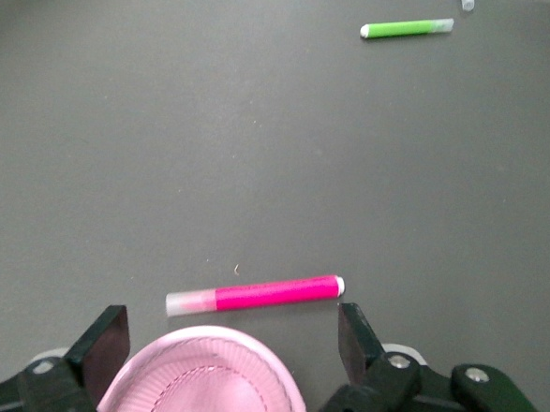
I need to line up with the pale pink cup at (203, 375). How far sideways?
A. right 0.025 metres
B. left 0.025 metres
B
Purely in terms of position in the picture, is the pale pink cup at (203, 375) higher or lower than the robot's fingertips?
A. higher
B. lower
B
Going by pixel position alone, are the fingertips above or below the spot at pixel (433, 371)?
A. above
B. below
A
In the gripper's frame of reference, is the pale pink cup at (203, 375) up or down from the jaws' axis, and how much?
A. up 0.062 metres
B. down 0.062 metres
B
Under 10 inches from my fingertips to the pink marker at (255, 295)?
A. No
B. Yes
B
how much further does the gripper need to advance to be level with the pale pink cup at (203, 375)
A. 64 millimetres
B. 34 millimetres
A
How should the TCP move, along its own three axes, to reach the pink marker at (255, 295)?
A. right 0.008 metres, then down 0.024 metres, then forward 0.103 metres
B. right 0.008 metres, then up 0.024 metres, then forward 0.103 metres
A
